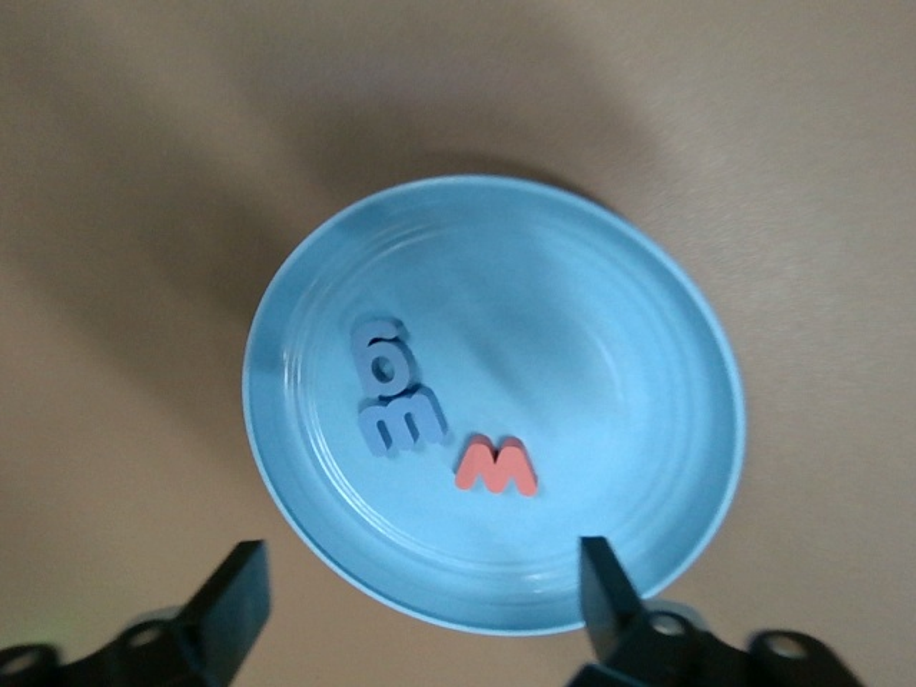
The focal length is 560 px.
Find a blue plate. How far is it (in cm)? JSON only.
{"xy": [630, 372], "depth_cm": 21.3}
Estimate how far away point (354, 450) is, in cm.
24.9
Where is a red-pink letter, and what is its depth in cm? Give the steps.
Location: (497, 467)
Edge pixels: (459, 461), (532, 467)
Size in pixels = √((532 - 459)² + (467 - 461)²) = 73 px
Actual size ≈ 3.1 cm
Distance = focal length · actual size / size in pixels = 560 · 3.1 / 73 = 23.8 cm
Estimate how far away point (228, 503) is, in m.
0.286
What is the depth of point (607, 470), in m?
0.227
